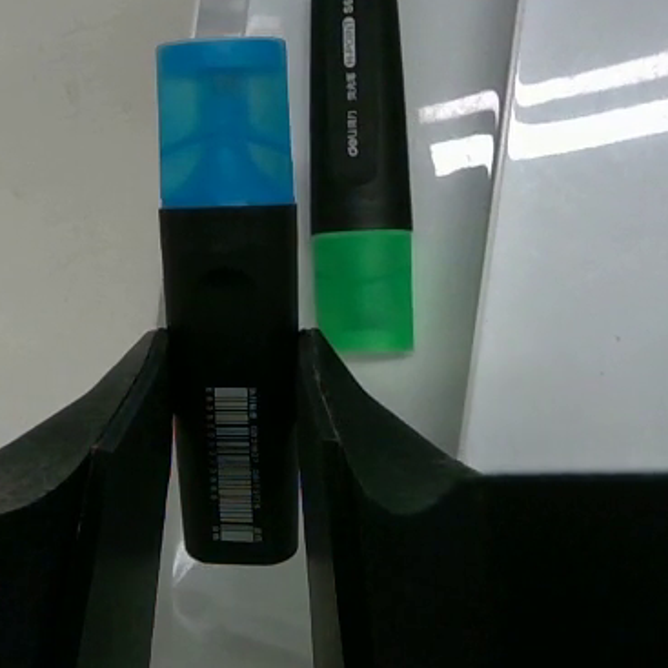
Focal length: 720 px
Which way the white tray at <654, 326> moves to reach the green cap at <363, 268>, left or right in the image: left.
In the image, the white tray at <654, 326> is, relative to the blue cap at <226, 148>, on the right.
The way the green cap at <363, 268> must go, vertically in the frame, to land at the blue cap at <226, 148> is up.
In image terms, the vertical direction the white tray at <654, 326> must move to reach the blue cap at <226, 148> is up.
